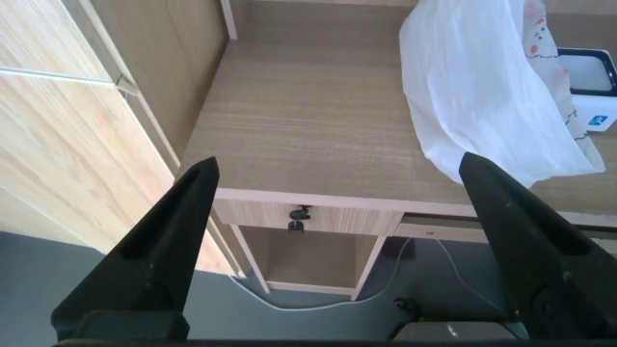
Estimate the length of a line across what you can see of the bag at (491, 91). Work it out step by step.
Real size ≈ 21.5 cm
Endpoints: (411, 115), (566, 70)
Size in the image = sqrt((566 - 411)^2 + (115 - 70)^2) = 161 px
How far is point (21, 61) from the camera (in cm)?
35.3
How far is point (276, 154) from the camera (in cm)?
43.8
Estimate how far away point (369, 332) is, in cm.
95.6
